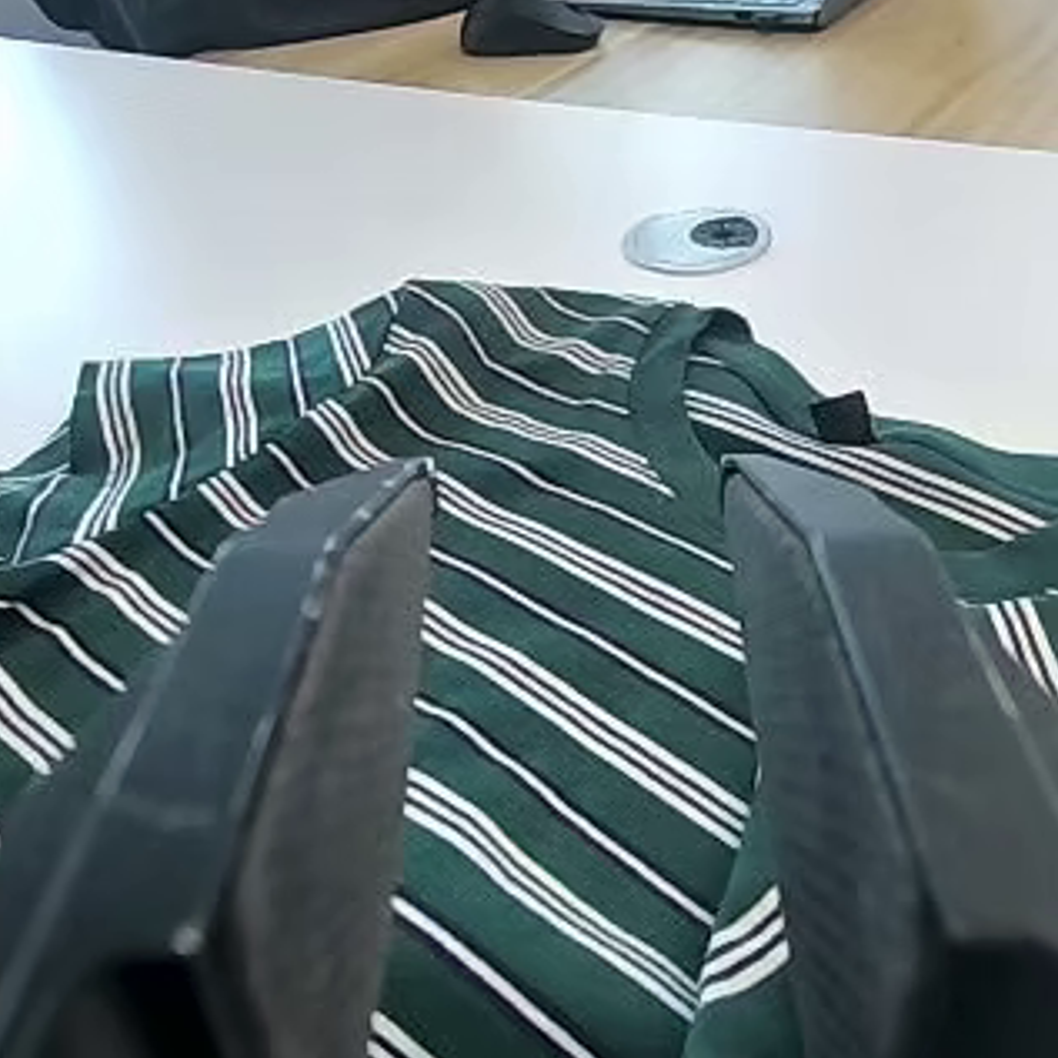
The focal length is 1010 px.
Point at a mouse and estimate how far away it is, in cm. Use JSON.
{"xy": [512, 21], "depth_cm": 64.7}
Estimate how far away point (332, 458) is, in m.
0.293
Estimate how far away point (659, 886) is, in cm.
18.4
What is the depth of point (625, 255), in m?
0.390
